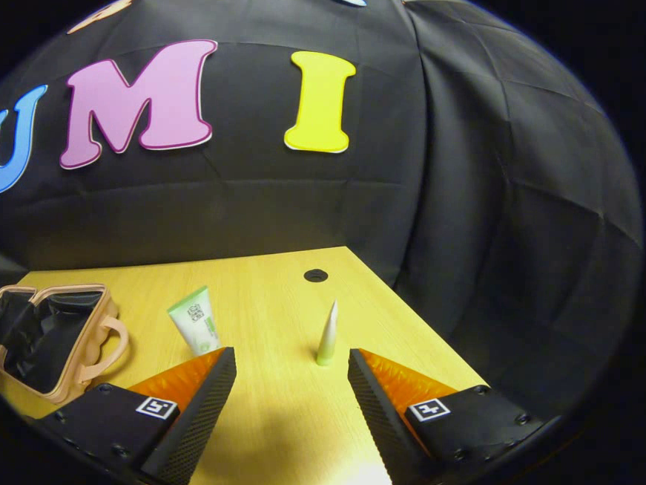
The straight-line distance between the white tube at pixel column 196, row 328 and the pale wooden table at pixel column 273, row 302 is 223mm.
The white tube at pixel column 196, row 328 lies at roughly 215mm from the camera.
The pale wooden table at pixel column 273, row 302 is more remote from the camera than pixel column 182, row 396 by 362mm.
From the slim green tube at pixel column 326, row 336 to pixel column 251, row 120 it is 460mm.
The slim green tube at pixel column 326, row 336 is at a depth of 262mm.
